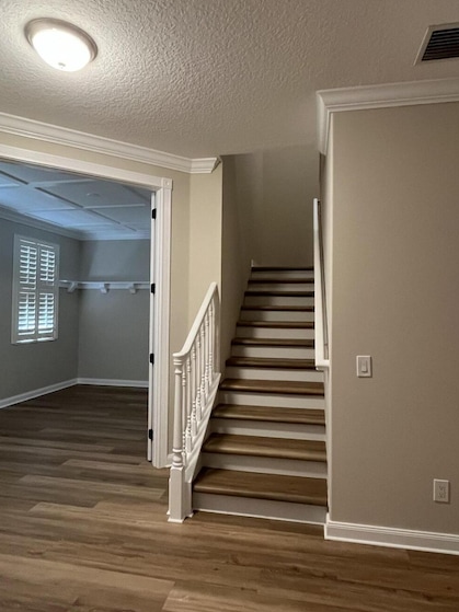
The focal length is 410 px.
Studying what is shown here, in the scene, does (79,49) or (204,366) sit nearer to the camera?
(79,49)

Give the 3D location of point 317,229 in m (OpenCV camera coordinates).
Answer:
(0.82, -0.72, 3.83)

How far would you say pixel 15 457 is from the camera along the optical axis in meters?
3.79

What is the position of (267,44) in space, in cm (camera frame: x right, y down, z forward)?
(18, -125, 194)

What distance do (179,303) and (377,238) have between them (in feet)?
5.88

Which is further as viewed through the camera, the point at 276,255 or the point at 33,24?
the point at 276,255

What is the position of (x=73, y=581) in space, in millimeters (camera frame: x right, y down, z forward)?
(-761, 1351, 2048)

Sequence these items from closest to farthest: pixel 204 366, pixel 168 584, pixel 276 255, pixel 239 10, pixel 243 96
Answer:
pixel 239 10 → pixel 168 584 → pixel 243 96 → pixel 204 366 → pixel 276 255

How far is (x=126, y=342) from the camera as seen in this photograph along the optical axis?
283 inches

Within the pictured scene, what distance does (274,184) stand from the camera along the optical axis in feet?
18.7

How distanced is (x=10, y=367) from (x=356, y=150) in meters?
5.42

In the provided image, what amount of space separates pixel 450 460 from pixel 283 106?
7.63 ft

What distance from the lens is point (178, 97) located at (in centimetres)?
249

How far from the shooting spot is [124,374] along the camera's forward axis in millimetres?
7194

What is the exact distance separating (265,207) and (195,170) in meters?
2.35

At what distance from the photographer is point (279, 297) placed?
4.54 metres

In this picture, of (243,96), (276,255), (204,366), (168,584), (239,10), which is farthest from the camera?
(276,255)

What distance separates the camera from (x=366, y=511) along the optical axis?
7.86 ft

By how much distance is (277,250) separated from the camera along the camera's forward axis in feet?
19.4

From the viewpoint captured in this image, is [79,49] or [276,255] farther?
[276,255]

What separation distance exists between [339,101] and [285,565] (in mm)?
2599

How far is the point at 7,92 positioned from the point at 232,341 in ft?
8.41

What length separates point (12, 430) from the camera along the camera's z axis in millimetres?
4585
